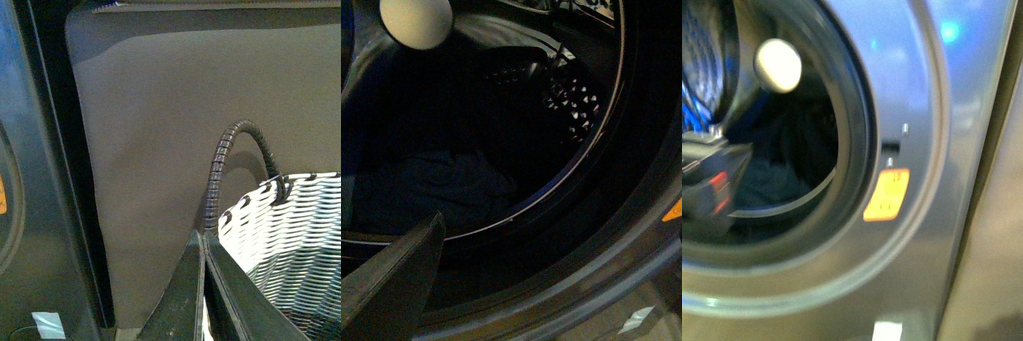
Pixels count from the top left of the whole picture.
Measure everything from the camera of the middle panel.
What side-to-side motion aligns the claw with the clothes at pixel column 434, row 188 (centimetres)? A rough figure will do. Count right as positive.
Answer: -13
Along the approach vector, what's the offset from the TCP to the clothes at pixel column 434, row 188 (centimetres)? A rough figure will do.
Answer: 23
